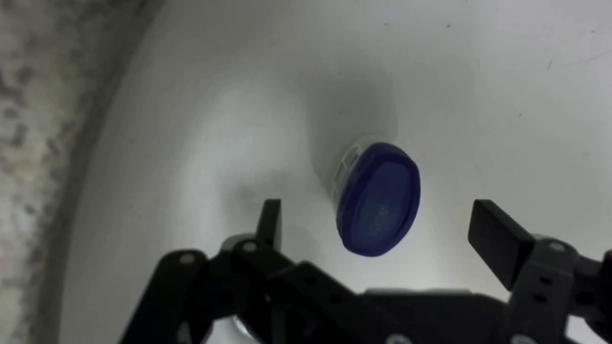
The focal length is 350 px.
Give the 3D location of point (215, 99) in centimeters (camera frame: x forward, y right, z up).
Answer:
(17.8, -4.8, 3.8)

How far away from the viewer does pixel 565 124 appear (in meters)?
0.21

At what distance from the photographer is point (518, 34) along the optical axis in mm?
186

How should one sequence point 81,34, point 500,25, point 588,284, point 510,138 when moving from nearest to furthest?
point 81,34
point 588,284
point 500,25
point 510,138

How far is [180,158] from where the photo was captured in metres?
0.19

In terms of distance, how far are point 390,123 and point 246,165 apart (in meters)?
0.09

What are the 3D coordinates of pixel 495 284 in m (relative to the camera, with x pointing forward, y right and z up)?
(0.255, 0.135, -0.081)

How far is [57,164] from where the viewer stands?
0.228 ft

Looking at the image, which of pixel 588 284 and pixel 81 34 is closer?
pixel 81 34

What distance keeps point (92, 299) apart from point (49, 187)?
0.15 metres

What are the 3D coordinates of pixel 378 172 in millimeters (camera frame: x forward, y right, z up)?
(168, 33, 0)

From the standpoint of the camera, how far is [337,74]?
18.9 centimetres

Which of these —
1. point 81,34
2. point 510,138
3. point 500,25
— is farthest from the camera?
point 510,138

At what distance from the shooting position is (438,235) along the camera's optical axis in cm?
24.2

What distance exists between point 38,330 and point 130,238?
12.2 cm

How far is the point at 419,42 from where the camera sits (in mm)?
186

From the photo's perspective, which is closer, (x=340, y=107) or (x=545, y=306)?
(x=545, y=306)

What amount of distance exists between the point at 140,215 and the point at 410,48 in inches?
6.77

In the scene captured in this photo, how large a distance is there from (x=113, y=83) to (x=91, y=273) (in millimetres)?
154

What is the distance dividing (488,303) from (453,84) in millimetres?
141

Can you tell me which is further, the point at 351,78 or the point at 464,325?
the point at 351,78

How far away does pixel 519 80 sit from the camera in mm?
199

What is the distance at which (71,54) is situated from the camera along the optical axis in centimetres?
6.5
